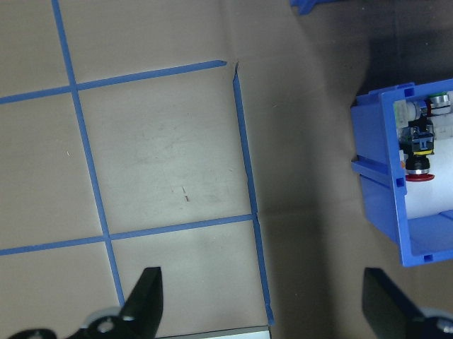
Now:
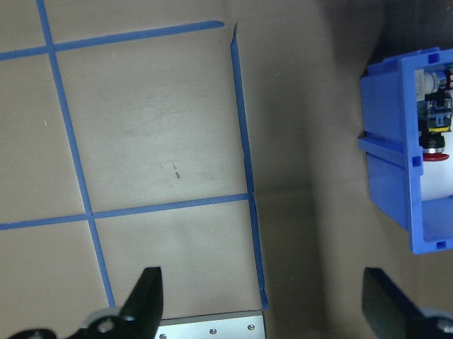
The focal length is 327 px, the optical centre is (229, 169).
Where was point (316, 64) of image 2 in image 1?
[310, 96]
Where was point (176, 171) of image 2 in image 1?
[186, 195]
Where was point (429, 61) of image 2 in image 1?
[406, 95]
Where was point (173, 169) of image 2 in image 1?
[182, 192]
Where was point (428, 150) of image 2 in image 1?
[415, 171]
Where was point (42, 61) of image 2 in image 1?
[66, 98]
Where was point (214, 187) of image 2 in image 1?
[221, 209]
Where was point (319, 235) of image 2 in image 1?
[320, 252]
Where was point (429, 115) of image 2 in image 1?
[413, 140]
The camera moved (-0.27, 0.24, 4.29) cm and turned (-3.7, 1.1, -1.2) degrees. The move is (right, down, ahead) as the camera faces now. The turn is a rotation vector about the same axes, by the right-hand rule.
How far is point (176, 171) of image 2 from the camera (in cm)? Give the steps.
Same point in image 1: (186, 195)
Lens distortion: small
With the camera's turn undone = (186, 195) rotated by (3.7, -1.1, 1.2) degrees = (179, 173)
Disparity in x = 179 - 176 = 3 px, too small to triangulate
Depth ≈ 46.7 cm
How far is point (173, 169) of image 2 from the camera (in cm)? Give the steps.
Same point in image 1: (182, 192)
Lens distortion: small
With the camera's turn undone = (182, 192) rotated by (3.7, -1.1, 1.2) degrees = (175, 170)
Disparity in x = 175 - 173 = 2 px, too small to triangulate
Depth ≈ 46.6 cm
